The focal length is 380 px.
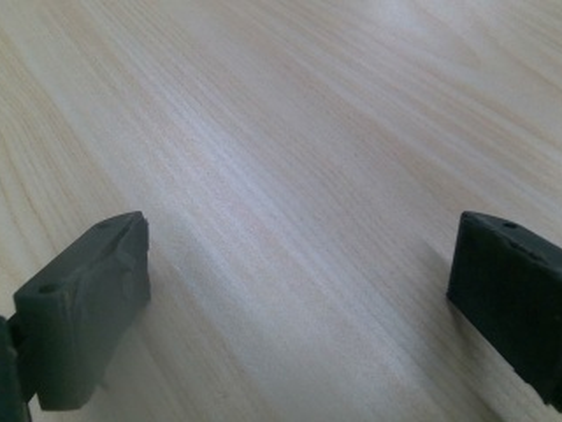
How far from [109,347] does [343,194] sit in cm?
7.8

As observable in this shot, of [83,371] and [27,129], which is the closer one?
[83,371]

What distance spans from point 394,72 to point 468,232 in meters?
0.08

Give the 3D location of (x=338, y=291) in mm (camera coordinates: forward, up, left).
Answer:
(106, -22, -16)

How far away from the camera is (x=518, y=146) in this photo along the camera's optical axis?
0.13m

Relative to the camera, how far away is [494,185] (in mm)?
124

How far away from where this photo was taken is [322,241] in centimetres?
11.3

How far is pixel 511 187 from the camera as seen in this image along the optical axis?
4.89 inches

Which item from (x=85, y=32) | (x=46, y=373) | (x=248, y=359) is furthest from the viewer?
(x=85, y=32)

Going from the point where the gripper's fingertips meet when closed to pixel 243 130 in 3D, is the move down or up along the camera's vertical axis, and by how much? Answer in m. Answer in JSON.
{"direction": "up", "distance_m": 0.034}

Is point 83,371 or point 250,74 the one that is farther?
point 250,74

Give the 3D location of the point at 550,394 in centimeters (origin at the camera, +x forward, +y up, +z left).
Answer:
(6.7, -3.1, -4.6)

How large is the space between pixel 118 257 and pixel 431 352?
0.262 ft

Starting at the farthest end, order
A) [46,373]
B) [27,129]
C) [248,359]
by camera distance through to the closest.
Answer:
1. [27,129]
2. [248,359]
3. [46,373]

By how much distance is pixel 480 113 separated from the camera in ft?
0.46

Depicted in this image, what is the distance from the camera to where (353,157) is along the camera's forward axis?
128 mm

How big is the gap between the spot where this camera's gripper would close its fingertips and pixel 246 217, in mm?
15

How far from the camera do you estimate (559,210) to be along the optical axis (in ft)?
0.40

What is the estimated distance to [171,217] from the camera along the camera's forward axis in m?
0.12

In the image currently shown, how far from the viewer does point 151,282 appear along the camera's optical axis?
105 millimetres

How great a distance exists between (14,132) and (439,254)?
0.474ft

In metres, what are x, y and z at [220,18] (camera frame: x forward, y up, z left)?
(0.159, 0.081, 0.026)

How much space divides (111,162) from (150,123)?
19 millimetres

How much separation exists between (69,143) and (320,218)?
3.47 inches

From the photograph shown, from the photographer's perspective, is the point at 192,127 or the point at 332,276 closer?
the point at 332,276

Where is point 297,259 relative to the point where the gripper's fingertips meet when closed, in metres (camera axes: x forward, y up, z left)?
(-0.003, -0.007, -0.001)

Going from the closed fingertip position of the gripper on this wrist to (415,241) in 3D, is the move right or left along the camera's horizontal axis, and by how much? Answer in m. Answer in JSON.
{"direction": "right", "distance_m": 0.035}
